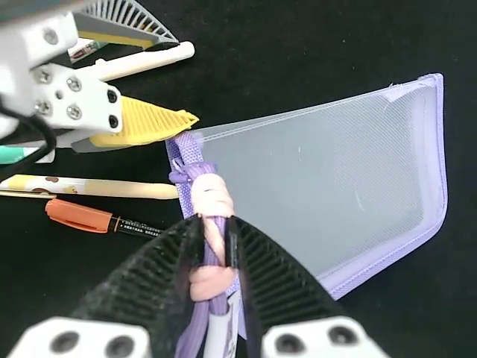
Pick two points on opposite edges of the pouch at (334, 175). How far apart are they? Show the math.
Real size ≈ 14.3 cm
Opposite edges: (318, 106), (360, 284)
Size in pixels = √((360 - 318)² + (284 - 106)²) = 183 px
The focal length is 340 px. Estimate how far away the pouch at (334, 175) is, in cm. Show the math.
Depth = focal length × real size / size in pixels = 340 × 14.3 / 183 = 26.6 cm
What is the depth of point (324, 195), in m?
0.255
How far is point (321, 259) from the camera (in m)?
0.256
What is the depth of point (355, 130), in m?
0.261
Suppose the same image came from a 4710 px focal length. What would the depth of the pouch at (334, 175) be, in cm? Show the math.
Depth = focal length × real size / size in pixels = 4710 × 14.3 / 183 = 368.0 cm
